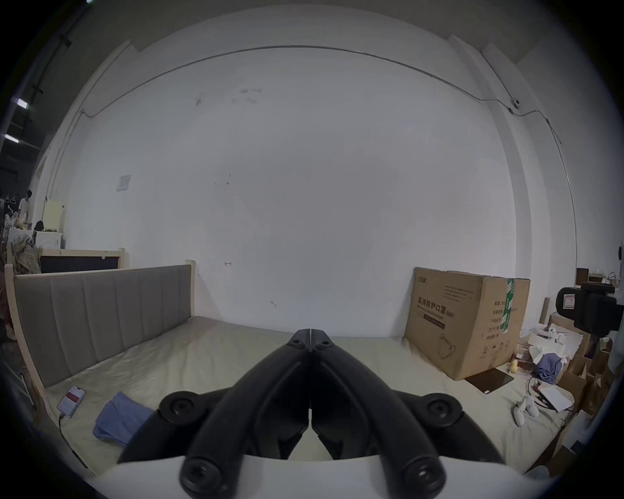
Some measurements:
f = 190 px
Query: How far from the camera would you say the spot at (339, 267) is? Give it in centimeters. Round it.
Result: 116 cm
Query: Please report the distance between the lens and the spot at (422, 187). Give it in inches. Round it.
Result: 46 in
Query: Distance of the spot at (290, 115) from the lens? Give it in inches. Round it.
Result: 46 in
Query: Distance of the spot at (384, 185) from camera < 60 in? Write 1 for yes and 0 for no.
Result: 1
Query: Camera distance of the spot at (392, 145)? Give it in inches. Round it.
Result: 46 in
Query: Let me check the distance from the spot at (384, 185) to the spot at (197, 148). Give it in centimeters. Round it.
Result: 144 cm
